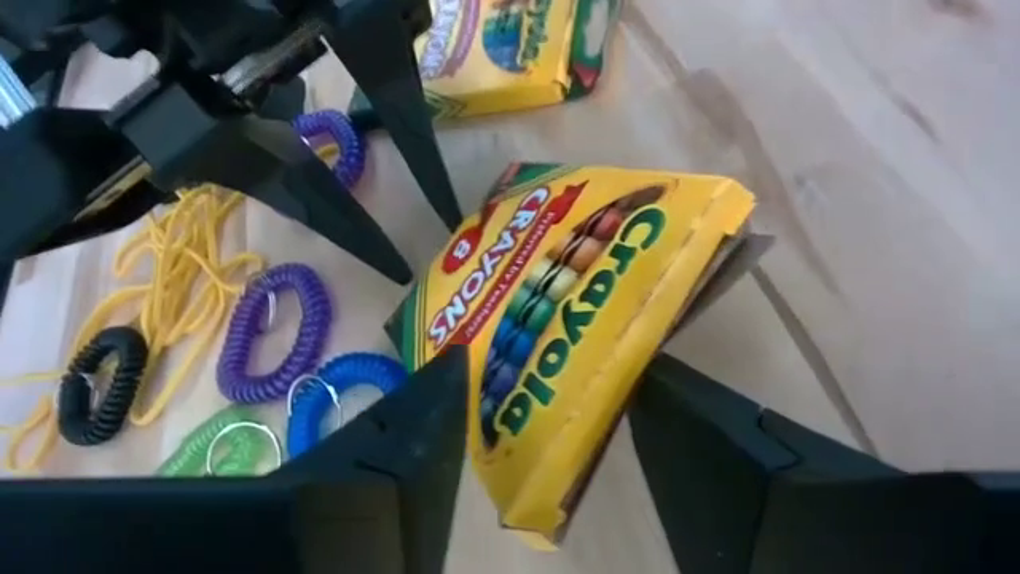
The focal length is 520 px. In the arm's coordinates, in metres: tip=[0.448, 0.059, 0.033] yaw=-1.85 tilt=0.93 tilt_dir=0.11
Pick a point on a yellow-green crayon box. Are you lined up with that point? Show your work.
Yellow-green crayon box: pixel (590, 303)
Spot straight below the gripper: (557, 373)
Gap right in the image ≈ 0.012 m
Gap up in the image ≈ 0.009 m
Image right, in the arm's axes = (cos(yaw), sin(yaw)) = (cos(-1.85), sin(-1.85)) = (-0.276, -0.961)
Image up, in the arm's axes = (-sin(yaw), cos(yaw)) = (0.961, -0.276)
Move = gap right × image right + gap up × image up = 0.012 × (-0.276, -0.961) + 0.009 × (0.961, -0.276) = (0.005, -0.014) m
New position = tip + move = (0.448, 0.059) + (0.005, -0.014) = (0.453, 0.045) m
Distance to move = √(0.005² + (-0.014)²) = 0.015 m
Lined up (within 0.02 m)? 0.015 < 0.02, so yes
